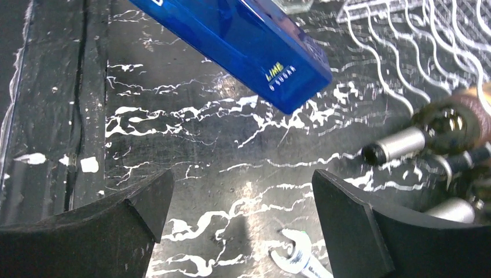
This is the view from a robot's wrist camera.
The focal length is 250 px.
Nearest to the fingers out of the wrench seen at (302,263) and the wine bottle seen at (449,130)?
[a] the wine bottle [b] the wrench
[b]
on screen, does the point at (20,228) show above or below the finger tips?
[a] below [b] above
[a]
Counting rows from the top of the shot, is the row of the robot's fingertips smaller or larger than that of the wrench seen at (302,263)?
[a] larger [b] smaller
[b]
